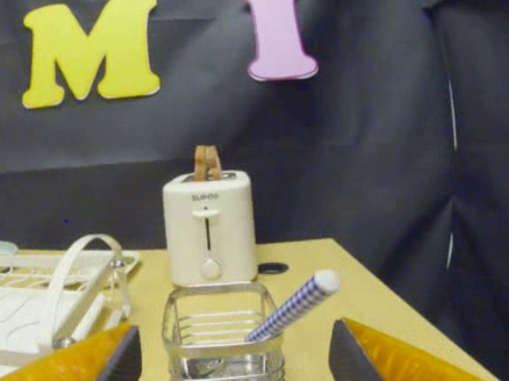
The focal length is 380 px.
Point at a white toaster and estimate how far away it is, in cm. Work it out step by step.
Location: (206, 206)
Edge pixels: (165, 231), (253, 224)
Span in pixels = sqrt((253 - 165)^2 + (231 - 224)^2) = 88 px
True span: about 11.4 cm
Depth = focal length * true span / span in pixels = 380 * 11.4 / 88 = 49.2 cm
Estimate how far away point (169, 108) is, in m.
0.804
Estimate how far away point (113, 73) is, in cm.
79.2
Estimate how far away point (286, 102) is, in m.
0.822
